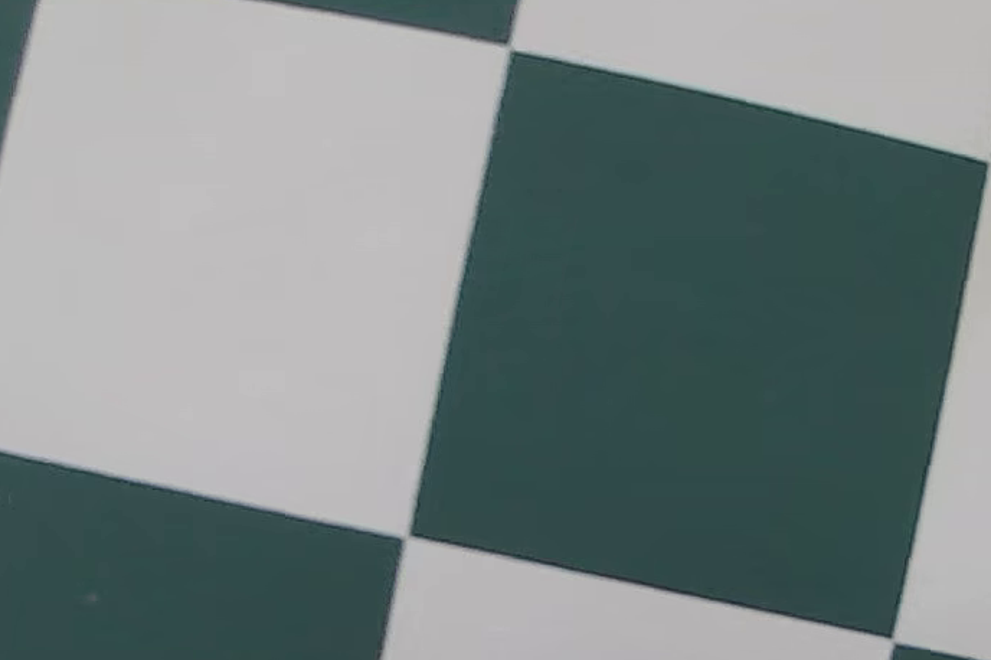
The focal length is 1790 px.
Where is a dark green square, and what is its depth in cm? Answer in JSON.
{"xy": [700, 340], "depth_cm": 13.0}
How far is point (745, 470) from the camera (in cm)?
13.1
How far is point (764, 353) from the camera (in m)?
0.13
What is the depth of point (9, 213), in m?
0.13
